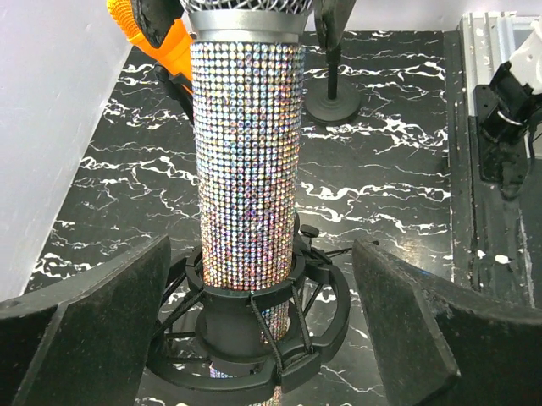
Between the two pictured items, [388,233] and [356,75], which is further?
[356,75]

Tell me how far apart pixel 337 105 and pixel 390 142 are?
12.1 cm

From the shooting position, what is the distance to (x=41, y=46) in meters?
0.584

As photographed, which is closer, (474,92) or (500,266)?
(500,266)

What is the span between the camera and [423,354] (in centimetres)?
8.5

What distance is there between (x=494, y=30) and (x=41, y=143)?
0.906 metres

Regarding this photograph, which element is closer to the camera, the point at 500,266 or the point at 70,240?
the point at 500,266

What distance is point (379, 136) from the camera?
603 mm

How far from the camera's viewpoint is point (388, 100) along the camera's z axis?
0.633 meters

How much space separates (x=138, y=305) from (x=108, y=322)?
0.070ft

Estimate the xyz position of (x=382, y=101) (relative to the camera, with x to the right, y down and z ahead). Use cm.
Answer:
(22.5, -19.9, 63.3)

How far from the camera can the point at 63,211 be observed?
2.097 ft

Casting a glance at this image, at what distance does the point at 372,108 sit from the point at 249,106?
56.4cm

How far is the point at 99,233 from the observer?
0.607 m

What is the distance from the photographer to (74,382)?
0.077 metres

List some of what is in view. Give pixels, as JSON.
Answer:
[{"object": "black shock mount", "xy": [330, 317]}]

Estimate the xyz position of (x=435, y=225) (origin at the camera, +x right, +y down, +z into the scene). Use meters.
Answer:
(0.272, 0.031, 0.524)

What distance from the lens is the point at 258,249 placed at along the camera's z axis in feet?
0.505
